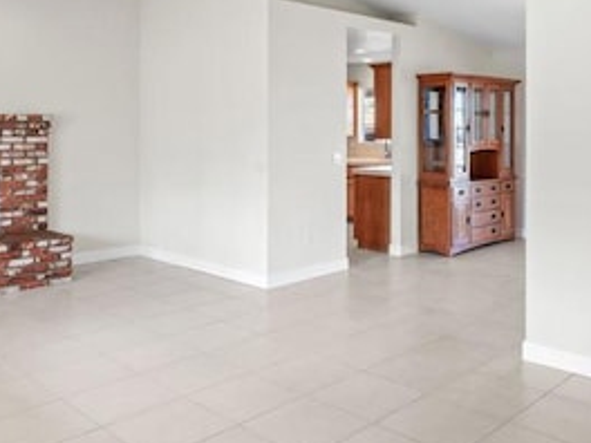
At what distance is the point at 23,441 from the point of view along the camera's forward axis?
3.00 m

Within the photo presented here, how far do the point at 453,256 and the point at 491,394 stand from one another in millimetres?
3569

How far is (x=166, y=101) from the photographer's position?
6435 mm

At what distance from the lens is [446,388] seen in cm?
344

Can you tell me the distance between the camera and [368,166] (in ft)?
24.3

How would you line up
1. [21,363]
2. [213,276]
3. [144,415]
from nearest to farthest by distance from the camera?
[144,415]
[21,363]
[213,276]

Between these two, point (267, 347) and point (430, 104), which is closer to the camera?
point (267, 347)

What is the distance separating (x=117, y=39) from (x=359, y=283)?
3399mm

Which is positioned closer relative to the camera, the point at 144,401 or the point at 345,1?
the point at 144,401

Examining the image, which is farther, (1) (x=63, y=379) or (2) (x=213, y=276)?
(2) (x=213, y=276)

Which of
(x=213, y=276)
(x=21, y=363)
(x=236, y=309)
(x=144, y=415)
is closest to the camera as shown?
(x=144, y=415)

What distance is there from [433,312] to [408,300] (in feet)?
1.12

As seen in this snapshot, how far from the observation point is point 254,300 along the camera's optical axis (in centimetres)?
519

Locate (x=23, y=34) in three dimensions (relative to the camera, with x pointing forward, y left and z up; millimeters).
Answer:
(6049, 2447, 1708)

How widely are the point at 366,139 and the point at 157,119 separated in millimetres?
4124

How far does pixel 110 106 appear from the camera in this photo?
6.63m

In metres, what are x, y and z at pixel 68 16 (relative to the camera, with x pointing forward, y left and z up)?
(6.29, 2.14, 1.96)

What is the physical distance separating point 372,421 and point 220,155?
3314mm

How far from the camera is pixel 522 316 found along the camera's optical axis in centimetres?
466

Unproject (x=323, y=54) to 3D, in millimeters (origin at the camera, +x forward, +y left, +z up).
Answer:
(5817, -260, 1495)

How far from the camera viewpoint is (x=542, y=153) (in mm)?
3589

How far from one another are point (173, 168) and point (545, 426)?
14.3 feet

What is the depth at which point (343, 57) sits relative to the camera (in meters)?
6.01
